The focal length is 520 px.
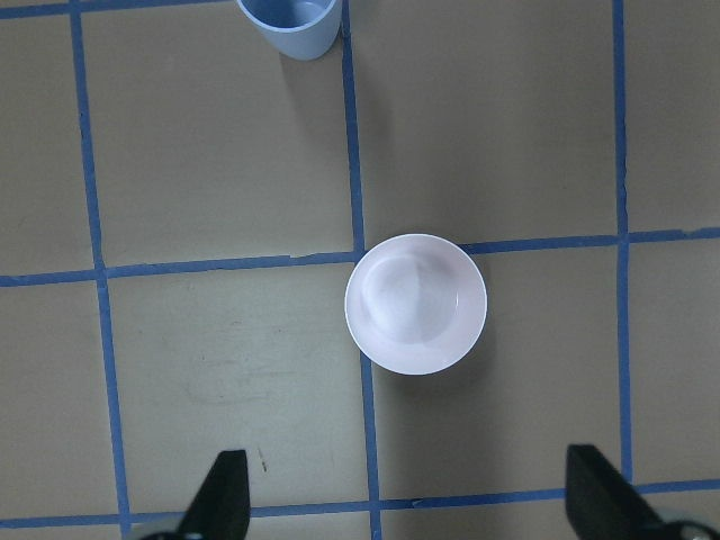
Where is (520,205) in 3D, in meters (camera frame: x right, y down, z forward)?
(0.143, -0.061, 0.474)

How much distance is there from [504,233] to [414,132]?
0.123 metres

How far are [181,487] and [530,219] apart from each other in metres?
0.414

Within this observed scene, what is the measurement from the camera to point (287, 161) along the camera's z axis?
472 mm

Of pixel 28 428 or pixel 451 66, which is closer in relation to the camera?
pixel 451 66

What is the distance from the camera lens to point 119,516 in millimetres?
502

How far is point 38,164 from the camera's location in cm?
47.5

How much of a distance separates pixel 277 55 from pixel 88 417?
38.0 cm

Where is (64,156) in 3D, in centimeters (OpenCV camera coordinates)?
(-27.1, -10.5, 47.4)

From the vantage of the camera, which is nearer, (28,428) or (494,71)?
(494,71)

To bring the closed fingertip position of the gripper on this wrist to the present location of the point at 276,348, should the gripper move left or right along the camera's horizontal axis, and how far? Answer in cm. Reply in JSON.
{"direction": "left", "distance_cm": 9.3}

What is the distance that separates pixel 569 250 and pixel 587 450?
0.368 m

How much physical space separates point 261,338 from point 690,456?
1.375 feet

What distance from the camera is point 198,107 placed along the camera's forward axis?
1.540ft

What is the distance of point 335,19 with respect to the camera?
0.397 m

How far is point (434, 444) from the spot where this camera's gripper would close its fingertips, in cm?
35.3

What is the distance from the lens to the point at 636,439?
490 millimetres

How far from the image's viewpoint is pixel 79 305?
1.591 ft

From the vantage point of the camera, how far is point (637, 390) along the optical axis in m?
0.486

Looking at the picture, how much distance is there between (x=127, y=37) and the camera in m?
0.465

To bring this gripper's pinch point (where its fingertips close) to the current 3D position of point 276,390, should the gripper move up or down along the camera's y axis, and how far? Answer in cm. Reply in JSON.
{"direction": "down", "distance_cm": 5.4}

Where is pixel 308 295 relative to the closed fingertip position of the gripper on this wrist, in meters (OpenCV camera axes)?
(-0.062, -0.036, 0.322)

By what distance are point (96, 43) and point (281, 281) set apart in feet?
0.885

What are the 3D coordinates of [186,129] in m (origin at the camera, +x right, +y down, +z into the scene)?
(-0.160, -0.128, 0.471)

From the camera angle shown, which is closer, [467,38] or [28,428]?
[467,38]
